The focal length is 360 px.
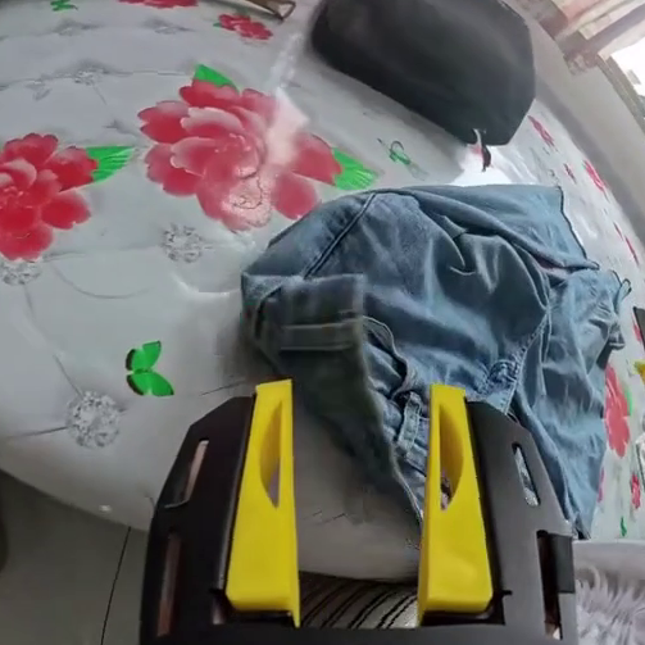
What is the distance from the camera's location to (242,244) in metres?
0.33

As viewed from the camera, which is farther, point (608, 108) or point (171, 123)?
point (608, 108)

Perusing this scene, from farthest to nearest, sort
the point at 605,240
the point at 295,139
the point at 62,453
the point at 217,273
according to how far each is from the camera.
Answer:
the point at 605,240
the point at 295,139
the point at 217,273
the point at 62,453

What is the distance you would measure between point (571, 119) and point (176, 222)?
2.16 metres

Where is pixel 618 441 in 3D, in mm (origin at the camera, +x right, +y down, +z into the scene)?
(647, 238, 588)

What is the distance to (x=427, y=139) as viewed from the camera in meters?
0.60

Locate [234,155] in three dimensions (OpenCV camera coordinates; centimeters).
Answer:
(-9.6, -17.9, 36.8)

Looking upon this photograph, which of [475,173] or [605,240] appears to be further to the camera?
[605,240]

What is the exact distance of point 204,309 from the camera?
0.29 metres

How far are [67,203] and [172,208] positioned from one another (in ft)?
0.31

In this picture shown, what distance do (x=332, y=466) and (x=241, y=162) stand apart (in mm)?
315

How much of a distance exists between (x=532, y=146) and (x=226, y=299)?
116.5cm

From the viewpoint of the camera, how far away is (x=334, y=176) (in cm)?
42.8

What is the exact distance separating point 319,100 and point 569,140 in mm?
1662

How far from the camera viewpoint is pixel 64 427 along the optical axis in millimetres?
201

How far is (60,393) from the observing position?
0.21 metres

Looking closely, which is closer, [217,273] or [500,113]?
[217,273]

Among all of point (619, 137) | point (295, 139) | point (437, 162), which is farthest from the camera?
point (619, 137)

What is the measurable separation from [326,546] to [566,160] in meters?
1.60

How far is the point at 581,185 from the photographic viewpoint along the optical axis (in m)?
1.19

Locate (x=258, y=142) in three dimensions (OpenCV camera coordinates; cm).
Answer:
(-7.6, -20.6, 39.3)

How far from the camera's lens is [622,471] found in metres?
0.56

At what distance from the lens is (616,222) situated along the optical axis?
1349 mm
